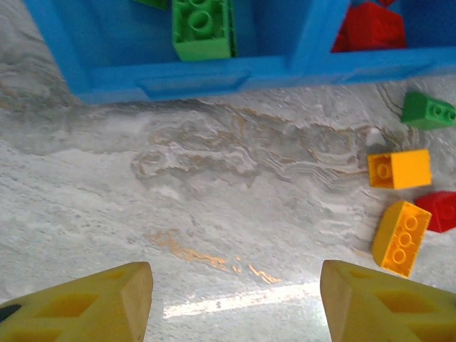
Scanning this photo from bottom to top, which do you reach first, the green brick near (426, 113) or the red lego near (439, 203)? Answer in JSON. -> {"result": "the red lego"}
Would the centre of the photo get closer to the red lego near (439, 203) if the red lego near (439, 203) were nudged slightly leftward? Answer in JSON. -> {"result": "yes"}
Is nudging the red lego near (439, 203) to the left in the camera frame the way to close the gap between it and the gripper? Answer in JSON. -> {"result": "yes"}
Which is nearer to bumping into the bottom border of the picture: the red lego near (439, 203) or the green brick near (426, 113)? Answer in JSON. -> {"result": "the red lego"}
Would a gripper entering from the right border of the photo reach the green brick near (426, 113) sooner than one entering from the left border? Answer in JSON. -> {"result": "yes"}
